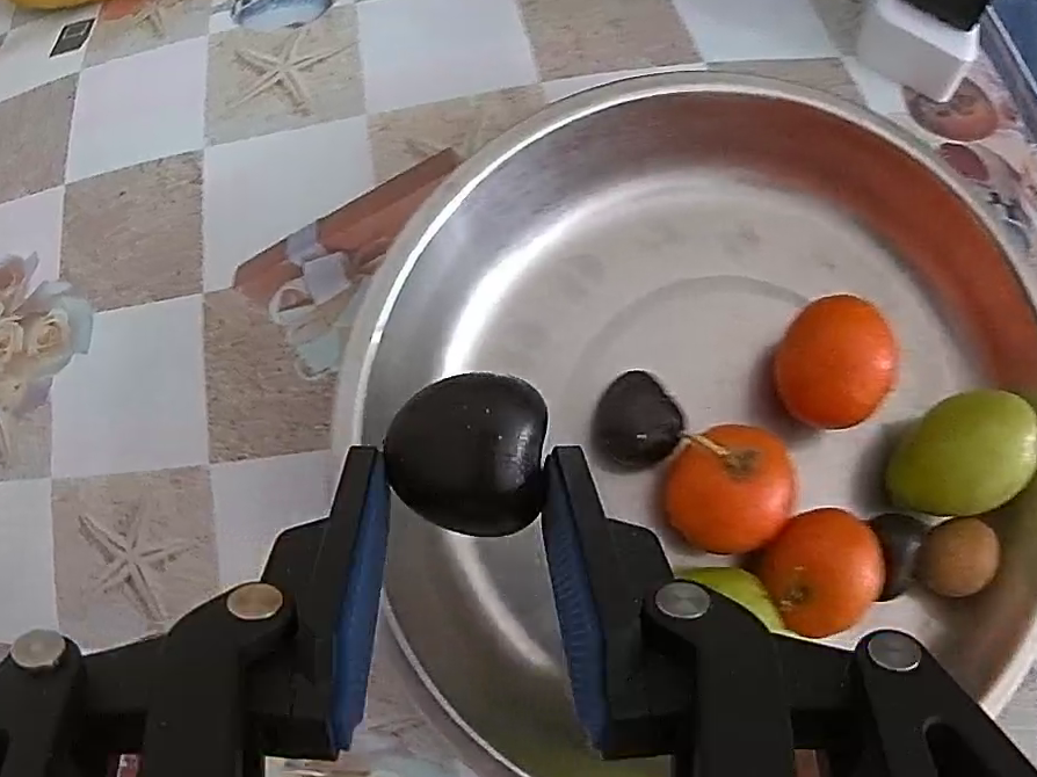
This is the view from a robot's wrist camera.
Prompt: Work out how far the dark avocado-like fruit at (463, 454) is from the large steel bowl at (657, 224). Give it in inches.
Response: 5.8 inches.

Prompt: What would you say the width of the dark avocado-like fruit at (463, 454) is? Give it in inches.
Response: 1.0 inches.

